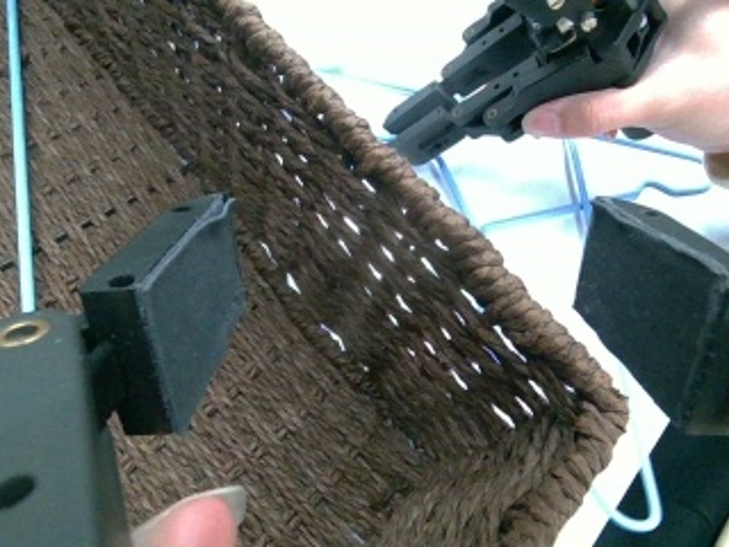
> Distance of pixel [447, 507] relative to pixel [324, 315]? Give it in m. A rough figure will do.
About 0.10 m.
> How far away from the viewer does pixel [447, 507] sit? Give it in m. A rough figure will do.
About 0.14 m.
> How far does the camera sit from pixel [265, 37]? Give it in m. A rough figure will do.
About 0.14 m.
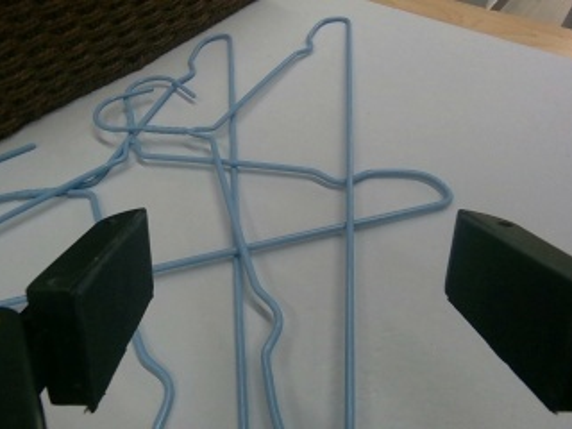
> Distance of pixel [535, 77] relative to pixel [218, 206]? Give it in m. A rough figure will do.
About 0.29 m.
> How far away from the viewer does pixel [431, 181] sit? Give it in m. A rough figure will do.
About 0.26 m.
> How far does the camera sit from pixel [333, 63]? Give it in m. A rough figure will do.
About 0.36 m.
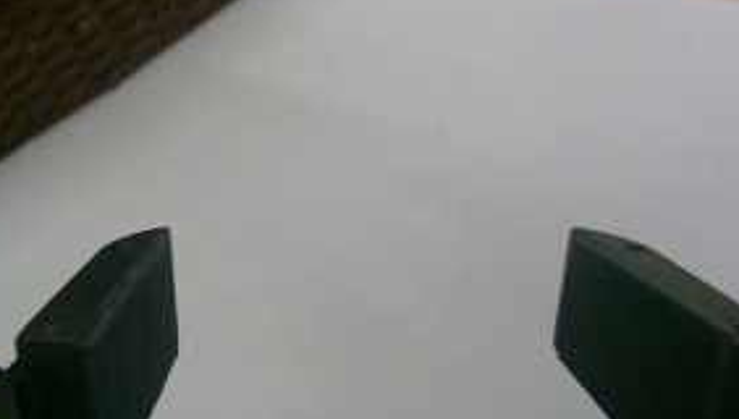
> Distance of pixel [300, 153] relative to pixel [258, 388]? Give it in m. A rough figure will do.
About 0.13 m.
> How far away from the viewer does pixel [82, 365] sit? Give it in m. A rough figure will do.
About 0.06 m.
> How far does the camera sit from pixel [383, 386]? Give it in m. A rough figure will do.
About 0.21 m.
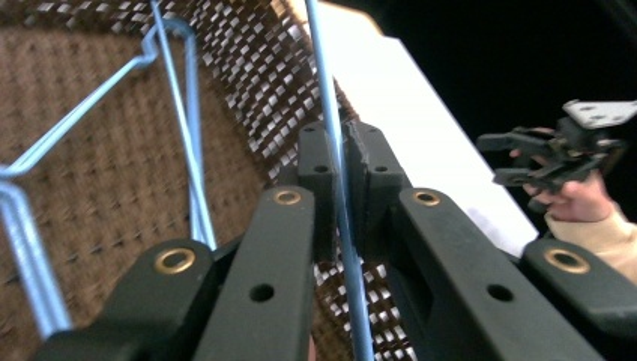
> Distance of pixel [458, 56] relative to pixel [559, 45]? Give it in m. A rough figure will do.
About 0.34 m.
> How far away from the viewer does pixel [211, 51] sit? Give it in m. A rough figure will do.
About 0.30 m.
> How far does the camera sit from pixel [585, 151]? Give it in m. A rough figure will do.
About 0.41 m.
